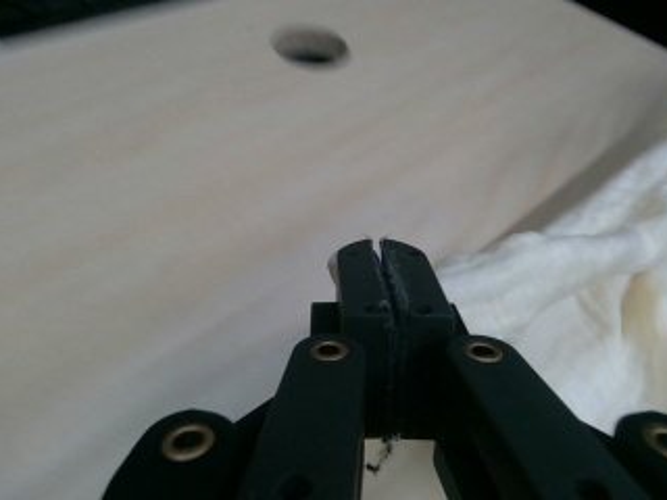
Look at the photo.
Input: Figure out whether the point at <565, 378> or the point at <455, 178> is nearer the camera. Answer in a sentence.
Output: Between the point at <455, 178> and the point at <565, 378>, the one more in the foreground is the point at <565, 378>.
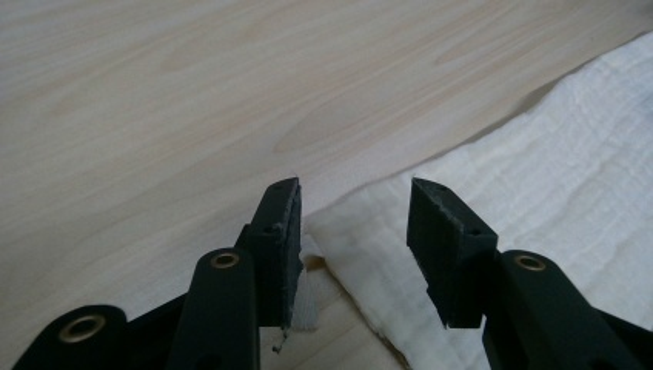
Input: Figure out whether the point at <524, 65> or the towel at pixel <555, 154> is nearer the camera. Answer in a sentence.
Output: Between the towel at pixel <555, 154> and the point at <524, 65>, the one more in the foreground is the towel at pixel <555, 154>.
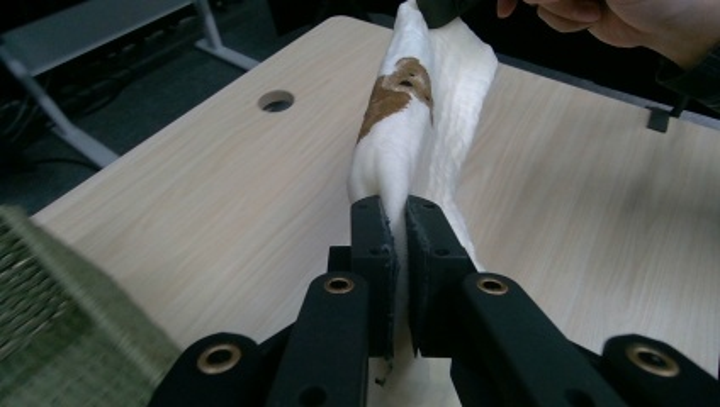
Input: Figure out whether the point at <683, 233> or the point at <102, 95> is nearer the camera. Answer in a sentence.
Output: Between the point at <102, 95> and the point at <683, 233>, the one more in the foreground is the point at <683, 233>.
